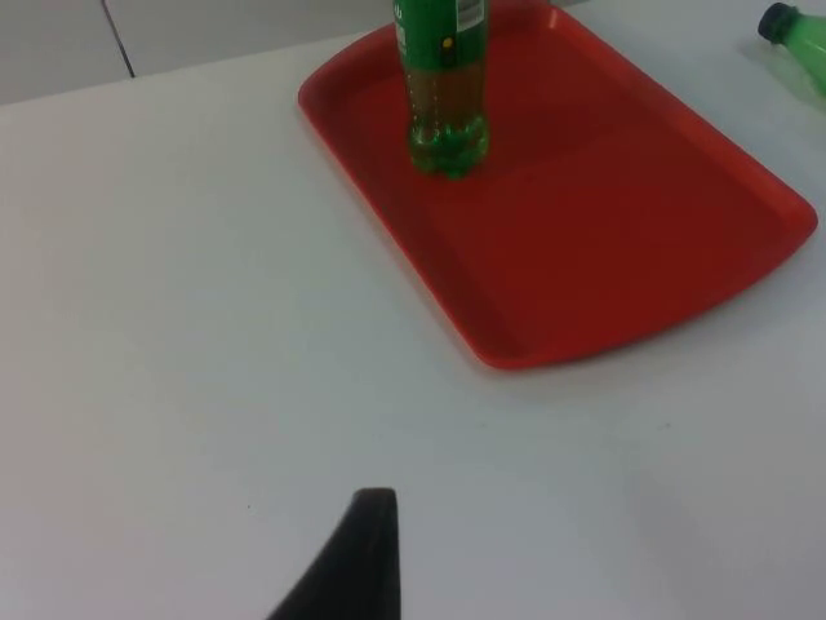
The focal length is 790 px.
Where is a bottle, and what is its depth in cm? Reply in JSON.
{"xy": [440, 32], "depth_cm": 49.2}
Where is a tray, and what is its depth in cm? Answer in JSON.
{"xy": [612, 218], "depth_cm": 55.5}
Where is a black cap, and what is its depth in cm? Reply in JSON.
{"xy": [784, 20], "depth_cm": 63.2}
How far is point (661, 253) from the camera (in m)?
0.530
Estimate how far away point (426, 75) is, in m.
0.520
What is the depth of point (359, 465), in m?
0.446
